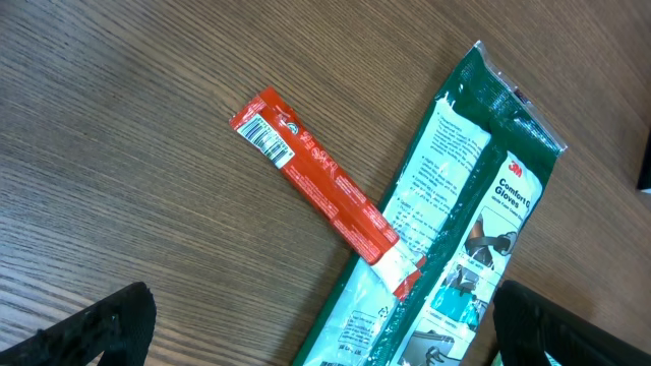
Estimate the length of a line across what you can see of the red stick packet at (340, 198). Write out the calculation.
True size ≈ 16.1 cm
Edge pixels: (248, 103), (418, 277)
Size in the image = √((418 − 248)² + (277 − 103)²) = 243 px
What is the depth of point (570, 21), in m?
0.28
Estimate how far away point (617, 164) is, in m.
0.33
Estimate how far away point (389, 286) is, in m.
0.22
